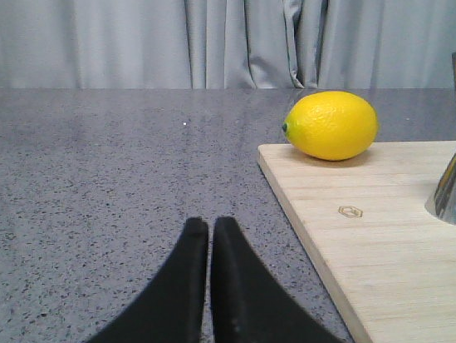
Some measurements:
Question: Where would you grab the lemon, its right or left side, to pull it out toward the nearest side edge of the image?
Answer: right

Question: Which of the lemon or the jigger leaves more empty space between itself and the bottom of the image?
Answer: the lemon

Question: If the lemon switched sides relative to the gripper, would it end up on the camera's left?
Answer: yes

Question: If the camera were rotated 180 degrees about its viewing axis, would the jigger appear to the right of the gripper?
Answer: no

